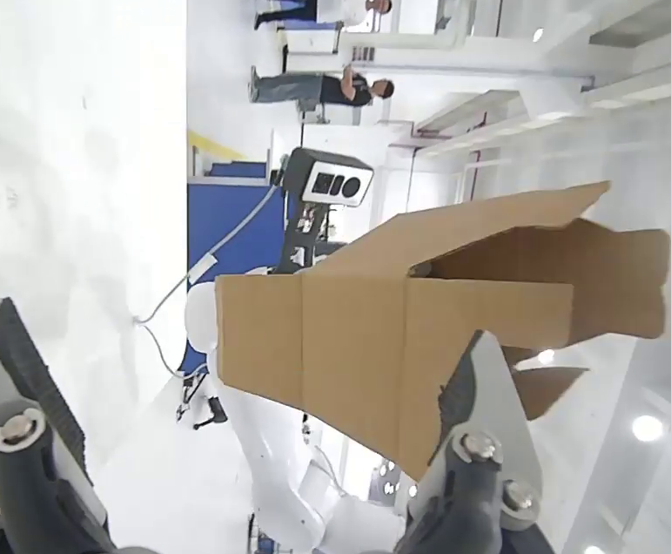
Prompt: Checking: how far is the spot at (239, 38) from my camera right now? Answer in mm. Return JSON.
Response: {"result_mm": 4033}

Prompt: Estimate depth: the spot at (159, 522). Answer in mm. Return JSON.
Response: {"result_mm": 2497}

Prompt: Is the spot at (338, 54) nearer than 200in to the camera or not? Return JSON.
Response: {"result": false}

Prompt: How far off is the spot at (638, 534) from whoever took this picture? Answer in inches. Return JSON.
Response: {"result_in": 183.9}

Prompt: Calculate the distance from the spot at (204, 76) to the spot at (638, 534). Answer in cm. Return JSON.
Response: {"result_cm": 618.2}

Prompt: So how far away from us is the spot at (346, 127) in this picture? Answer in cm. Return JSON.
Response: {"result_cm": 746.2}

